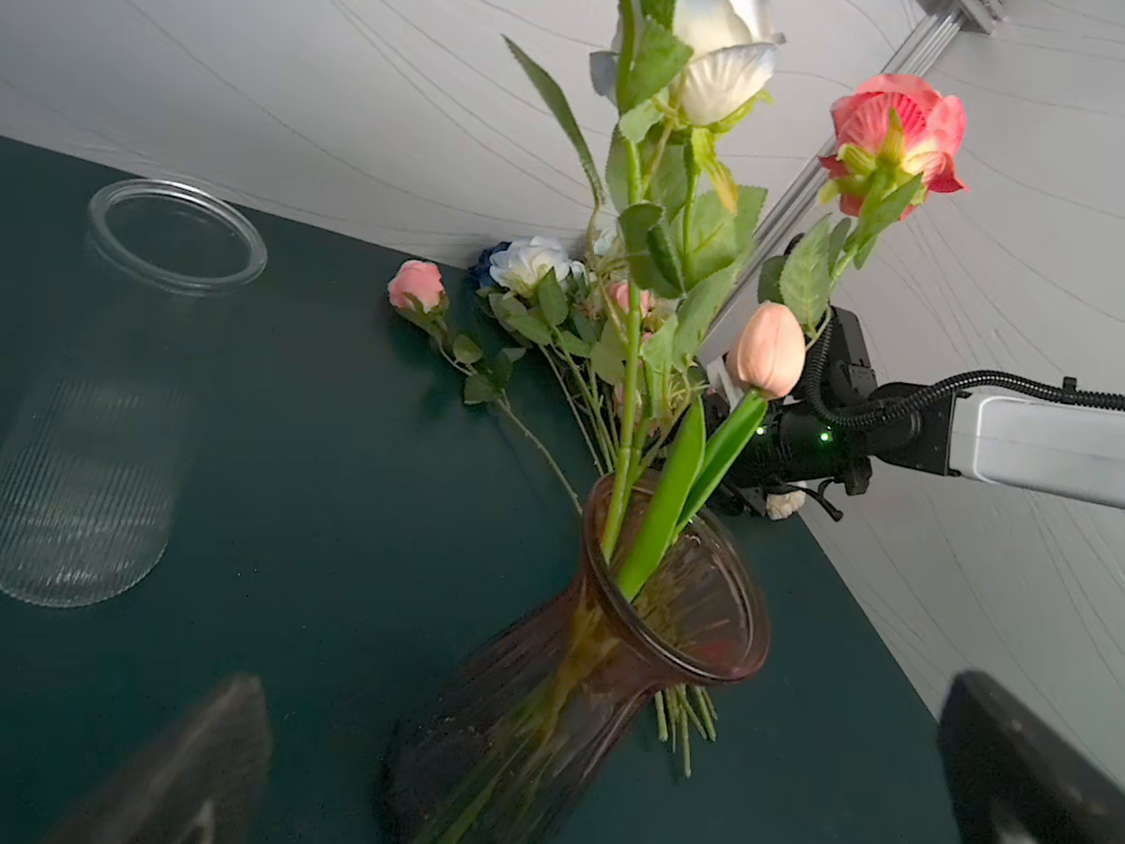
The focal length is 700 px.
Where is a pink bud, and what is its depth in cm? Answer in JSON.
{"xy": [766, 357], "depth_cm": 31.8}
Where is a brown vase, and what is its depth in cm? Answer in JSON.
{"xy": [490, 767], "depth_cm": 32.1}
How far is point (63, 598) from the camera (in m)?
0.344
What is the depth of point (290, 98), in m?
0.605
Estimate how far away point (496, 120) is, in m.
0.711
